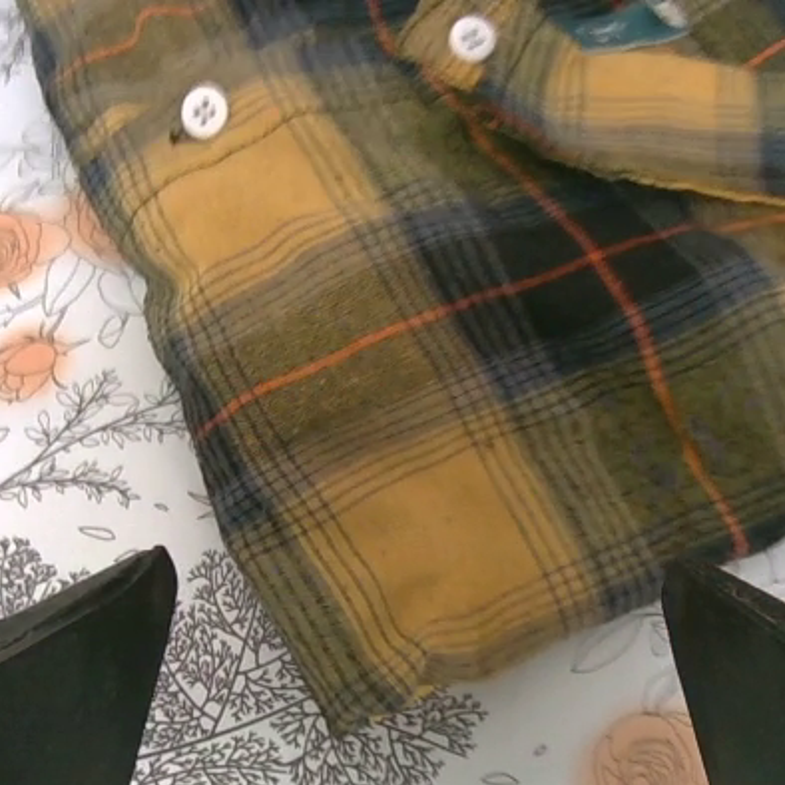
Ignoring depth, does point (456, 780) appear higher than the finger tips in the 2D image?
no
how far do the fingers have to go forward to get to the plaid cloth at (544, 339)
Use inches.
2.3 in
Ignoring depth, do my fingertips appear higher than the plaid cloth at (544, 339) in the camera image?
no
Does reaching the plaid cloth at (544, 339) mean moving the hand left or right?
right
